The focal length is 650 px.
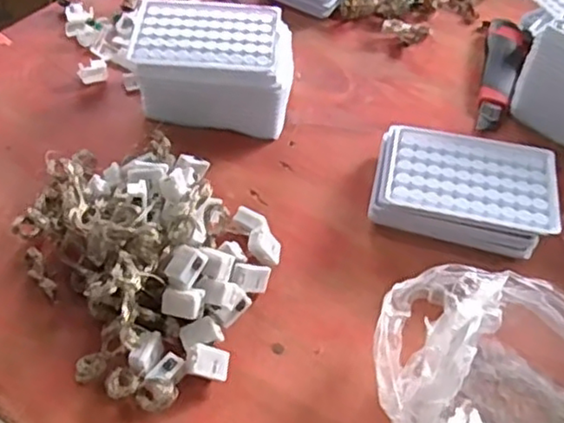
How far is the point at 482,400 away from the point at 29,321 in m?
0.314

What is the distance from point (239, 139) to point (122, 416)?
266mm

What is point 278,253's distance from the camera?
0.500 metres

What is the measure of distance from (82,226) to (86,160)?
0.370 ft

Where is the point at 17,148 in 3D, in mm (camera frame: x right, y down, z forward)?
(-232, -55, 558)

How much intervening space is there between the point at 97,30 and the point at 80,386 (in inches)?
15.26

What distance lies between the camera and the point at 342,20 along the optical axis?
0.733 m

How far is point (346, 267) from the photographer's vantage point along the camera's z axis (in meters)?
0.513

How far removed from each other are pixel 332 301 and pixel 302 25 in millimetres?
361

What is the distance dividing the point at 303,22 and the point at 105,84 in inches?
9.43

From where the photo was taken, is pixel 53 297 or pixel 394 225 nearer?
pixel 53 297

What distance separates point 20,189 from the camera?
0.525m

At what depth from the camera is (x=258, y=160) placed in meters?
0.574

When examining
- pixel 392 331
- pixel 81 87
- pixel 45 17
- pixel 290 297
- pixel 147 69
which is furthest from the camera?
pixel 45 17

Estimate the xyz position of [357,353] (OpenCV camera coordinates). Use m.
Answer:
(0.052, 0.099, 0.462)

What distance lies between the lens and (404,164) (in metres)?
0.540

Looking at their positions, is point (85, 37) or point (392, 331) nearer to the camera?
point (392, 331)

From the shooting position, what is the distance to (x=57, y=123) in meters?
0.580

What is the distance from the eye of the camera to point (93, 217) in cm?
45.7

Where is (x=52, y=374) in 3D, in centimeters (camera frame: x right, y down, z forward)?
(-15.2, 10.8, 43.0)

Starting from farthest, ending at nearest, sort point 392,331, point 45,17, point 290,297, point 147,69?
point 45,17 > point 147,69 > point 290,297 > point 392,331

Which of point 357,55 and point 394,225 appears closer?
point 394,225

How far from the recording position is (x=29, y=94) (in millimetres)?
597
